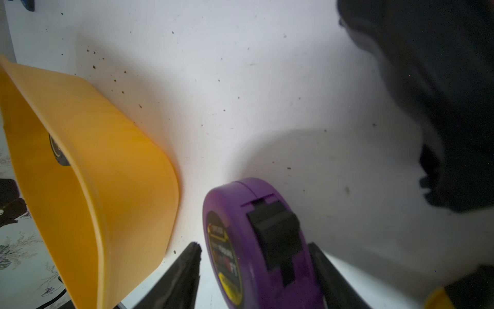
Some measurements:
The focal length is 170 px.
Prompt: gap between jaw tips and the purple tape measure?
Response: 0.031 meters

